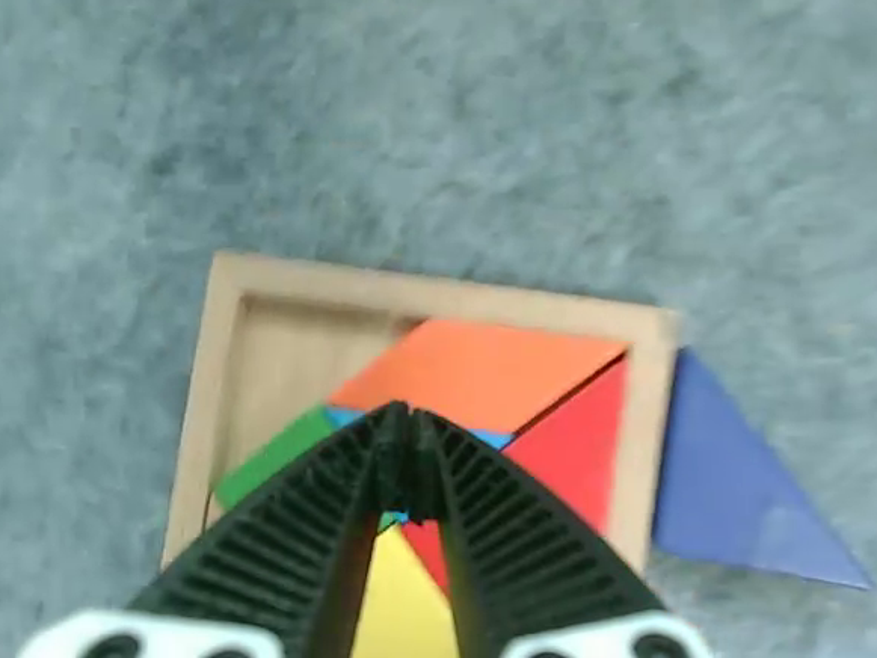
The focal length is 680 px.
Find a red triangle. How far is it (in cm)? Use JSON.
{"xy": [566, 450], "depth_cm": 16.0}
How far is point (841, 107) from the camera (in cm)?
16.5
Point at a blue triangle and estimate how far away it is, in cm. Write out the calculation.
Pixel: (731, 507)
Endpoints: (667, 551), (781, 464)
Apparent size = sqrt((781 - 667)^2 + (551 - 464)^2) = 143 px
Real size: about 3.2 cm
Distance from the camera = focal length * real size / apparent size = 680 * 3.2 / 143 = 15.2 cm
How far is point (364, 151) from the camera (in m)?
0.19
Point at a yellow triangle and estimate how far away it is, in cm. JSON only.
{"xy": [405, 621], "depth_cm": 16.4}
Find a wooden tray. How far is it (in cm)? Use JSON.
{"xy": [292, 326], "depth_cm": 18.4}
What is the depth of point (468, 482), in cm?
10.9
